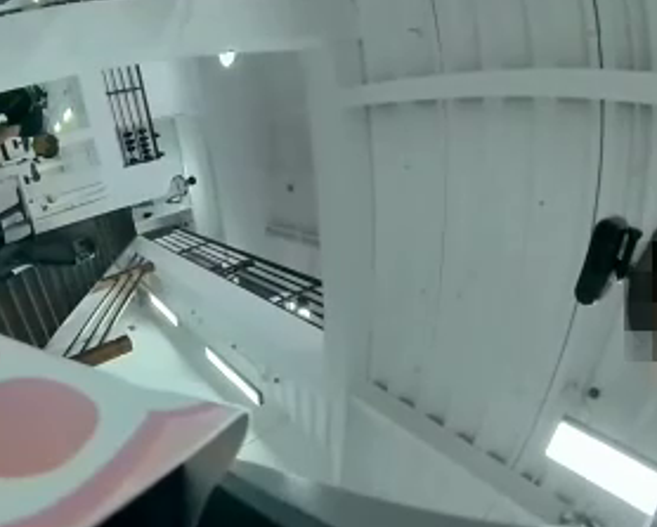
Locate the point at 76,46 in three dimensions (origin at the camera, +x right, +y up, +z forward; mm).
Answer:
(-731, 735, 852)

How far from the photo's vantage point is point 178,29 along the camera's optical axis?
1.09m

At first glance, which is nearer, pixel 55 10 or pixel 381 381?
pixel 55 10

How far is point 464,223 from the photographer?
1872 mm

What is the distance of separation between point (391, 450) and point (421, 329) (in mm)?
897

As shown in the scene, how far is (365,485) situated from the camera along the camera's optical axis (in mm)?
2760

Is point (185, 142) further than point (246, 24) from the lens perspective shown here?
Yes

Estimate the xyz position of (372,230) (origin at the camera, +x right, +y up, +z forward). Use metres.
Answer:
(0.246, 0.183, 2.115)

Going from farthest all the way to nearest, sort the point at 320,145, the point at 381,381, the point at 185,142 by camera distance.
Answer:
the point at 185,142
the point at 381,381
the point at 320,145

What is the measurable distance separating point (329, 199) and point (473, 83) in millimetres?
884

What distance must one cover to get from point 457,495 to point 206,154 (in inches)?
215.28

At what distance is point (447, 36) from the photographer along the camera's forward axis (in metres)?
1.57

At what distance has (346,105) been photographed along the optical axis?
1.75 metres

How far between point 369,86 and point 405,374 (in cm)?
171.7

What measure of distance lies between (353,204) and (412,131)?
473 mm

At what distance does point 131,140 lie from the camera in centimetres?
473.5

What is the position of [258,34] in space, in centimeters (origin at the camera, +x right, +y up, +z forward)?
(-22.2, 96.0, 136.8)

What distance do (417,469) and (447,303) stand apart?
1149mm

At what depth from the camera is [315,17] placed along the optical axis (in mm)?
1517

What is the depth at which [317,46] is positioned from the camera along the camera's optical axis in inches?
65.37

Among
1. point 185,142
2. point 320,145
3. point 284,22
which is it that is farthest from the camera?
point 185,142

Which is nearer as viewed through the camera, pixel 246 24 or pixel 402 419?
pixel 246 24

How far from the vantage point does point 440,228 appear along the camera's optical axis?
77.17 inches
